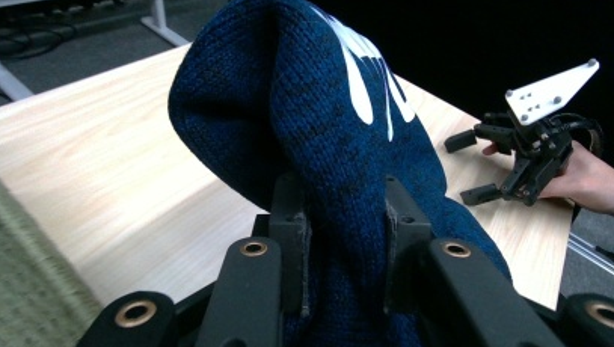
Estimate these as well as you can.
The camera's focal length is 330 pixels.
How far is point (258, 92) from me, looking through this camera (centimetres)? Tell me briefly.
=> From the lens, point (258, 92) is about 9.5 cm away.
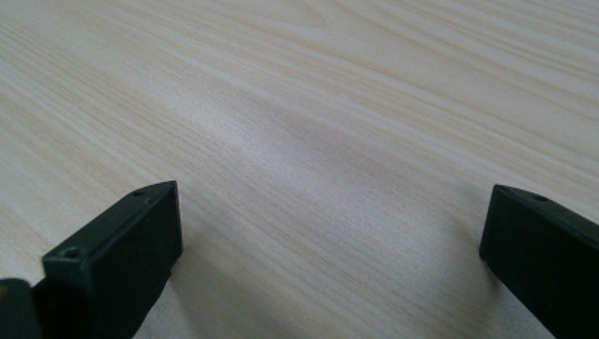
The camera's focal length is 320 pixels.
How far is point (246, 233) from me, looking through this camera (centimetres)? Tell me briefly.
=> From the lens, point (246, 233) is about 10.1 cm away.
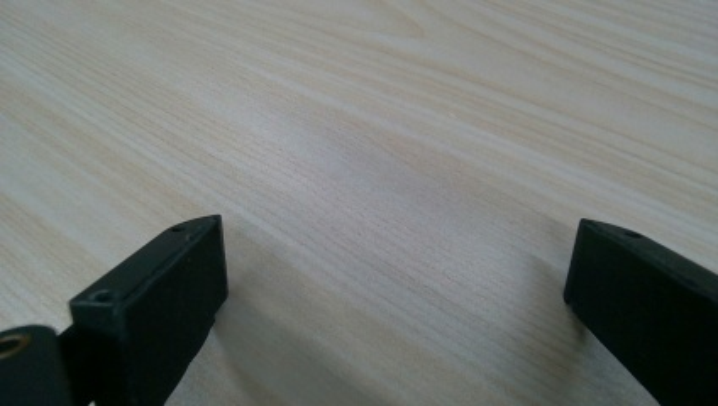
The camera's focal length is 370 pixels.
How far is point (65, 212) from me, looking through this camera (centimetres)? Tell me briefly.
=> From the lens, point (65, 212) is about 11.1 cm away.
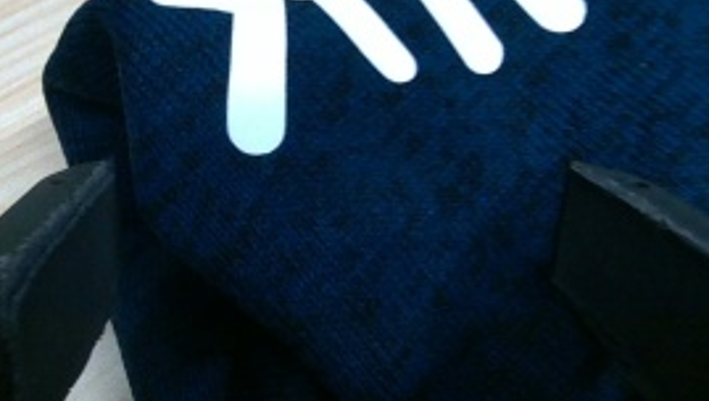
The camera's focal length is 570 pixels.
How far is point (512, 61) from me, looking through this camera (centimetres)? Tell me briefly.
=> From the lens, point (512, 61) is about 13.0 cm away.
